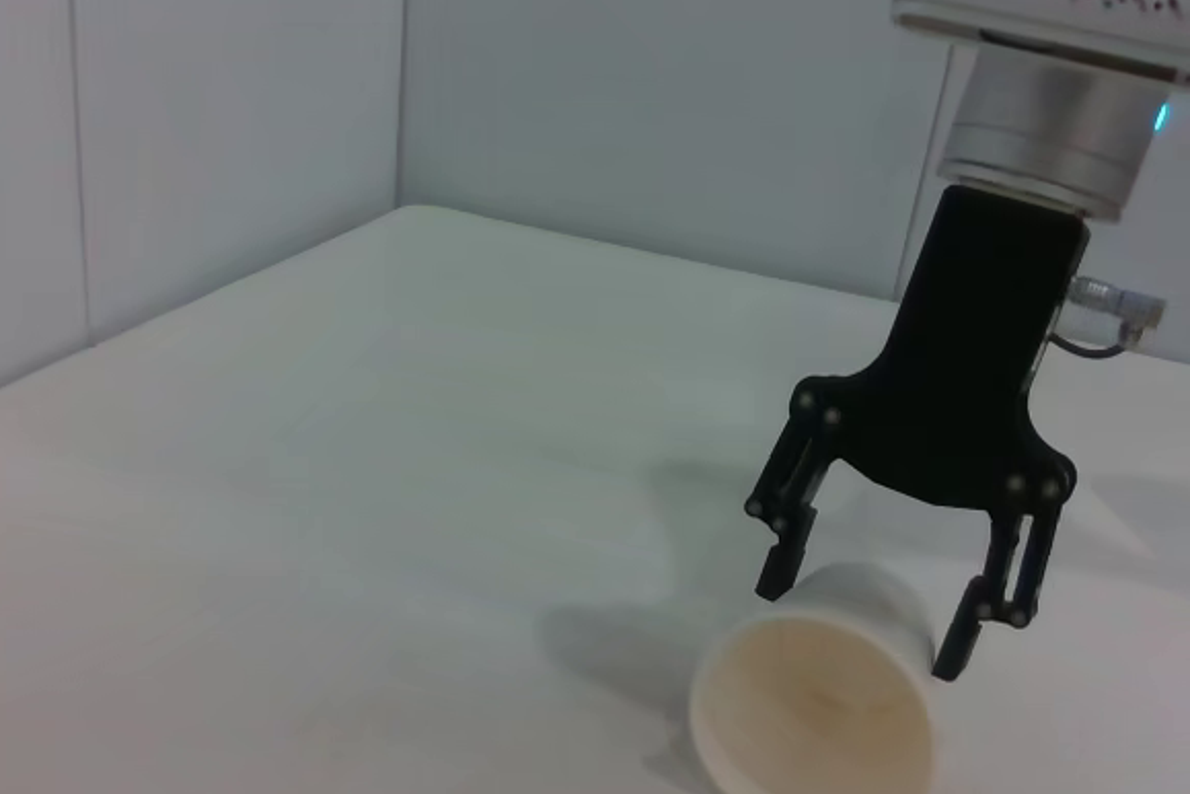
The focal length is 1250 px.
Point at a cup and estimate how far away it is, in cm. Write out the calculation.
Location: (808, 712)
Edges: (691, 705), (927, 705)
Size in pixels = 927 - 691 = 236 px
Actual size ≈ 7.5 cm
Distance from the camera = focal length × actual size / size in pixels = 1250 × 7.5 / 236 = 39.7 cm
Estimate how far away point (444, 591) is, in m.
0.484
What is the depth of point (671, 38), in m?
0.851
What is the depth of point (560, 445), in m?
0.615
